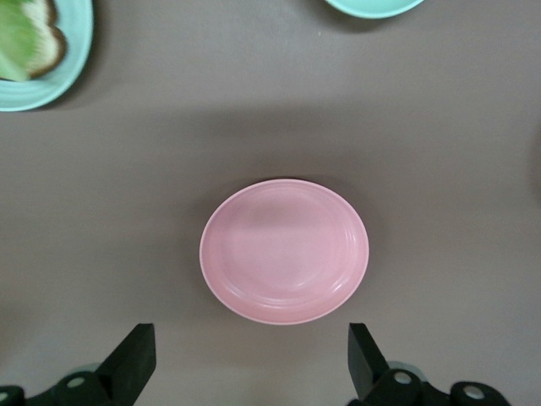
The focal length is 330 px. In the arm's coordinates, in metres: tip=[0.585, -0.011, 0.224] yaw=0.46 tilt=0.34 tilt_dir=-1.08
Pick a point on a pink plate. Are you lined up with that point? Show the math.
Pink plate: pixel (284, 247)
Where the gripper would land: (260, 185)
Offset right in the picture ~ 0.025 m
Offset up in the picture ~ -0.088 m
Picture right, in the arm's axes = (cos(yaw), sin(yaw)) = (cos(0.46), sin(0.46)) = (0.896, 0.444)
Picture up, in the arm's axes = (-sin(yaw), cos(yaw)) = (-0.444, 0.896)
Move = offset right * picture right + offset up * picture up = 0.025 * (0.896, 0.444) + (-0.088) * (-0.444, 0.896) = (0.061, -0.068) m
Target = tip + move = (0.585, -0.011) + (0.061, -0.068) = (0.646, -0.079) m
Distance to move = sqrt(0.061**2 + (-0.068)**2) = 0.091 m
Lined up (within 0.02 m)? 0.091 >= 0.02, so no
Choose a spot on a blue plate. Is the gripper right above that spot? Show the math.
Blue plate: pixel (19, 96)
Where the gripper would land: (260, 185)
Offset right in the picture ~ -0.233 m
Offset up in the picture ~ 0.095 m
Picture right, in the arm's axes = (cos(yaw), sin(yaw)) = (cos(0.46), sin(0.46)) = (0.896, 0.444)
Picture up, in the arm's axes = (-sin(yaw), cos(yaw)) = (-0.444, 0.896)
Move = offset right * picture right + offset up * picture up = -0.233 * (0.896, 0.444) + 0.095 * (-0.444, 0.896) = (-0.251, -0.018) m
Target = tip + move = (0.585, -0.011) + (-0.251, -0.018) = (0.334, -0.029) m
Distance to move = sqrt((-0.251)**2 + (-0.018)**2) = 0.252 m
Lined up (within 0.02 m)? 0.252 >= 0.02, so no
